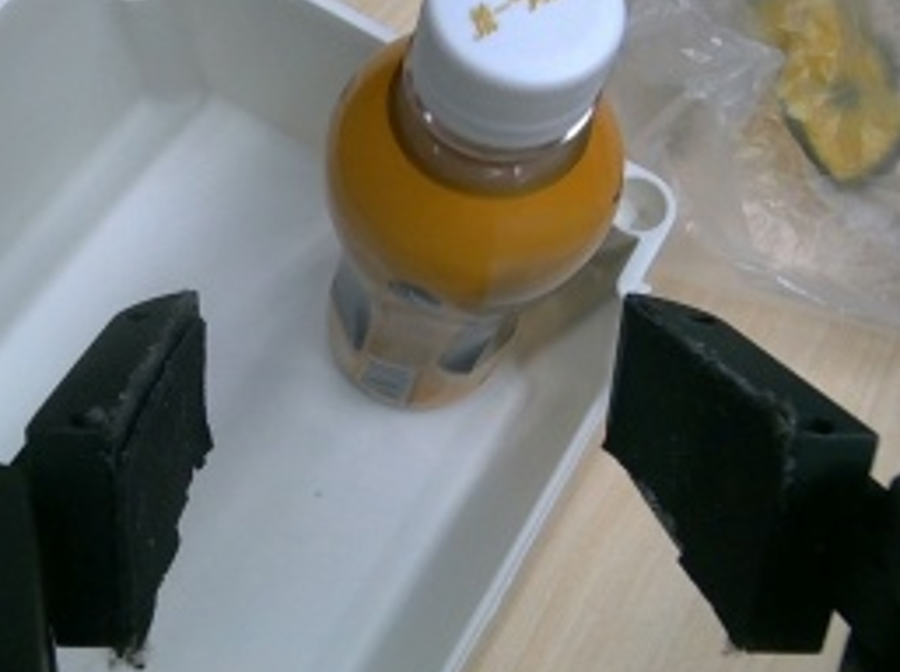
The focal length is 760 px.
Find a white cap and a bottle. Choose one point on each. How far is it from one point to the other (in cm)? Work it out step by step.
White cap: at (520, 29), depth ≈ 10.7 cm
Bottle: at (474, 138), depth ≈ 11.7 cm
Offset in the image plane ≈ 1.4 cm
Depth offset = 11.7 - 10.7 = 1.0 cm
Total distance = sqrt(offset in the image plane^2 + depth offset^2) = sqrt(1.4^2 + 1.0^2) = 1.7 cm
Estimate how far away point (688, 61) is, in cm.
21.8
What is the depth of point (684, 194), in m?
0.250
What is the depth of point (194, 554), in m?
0.244
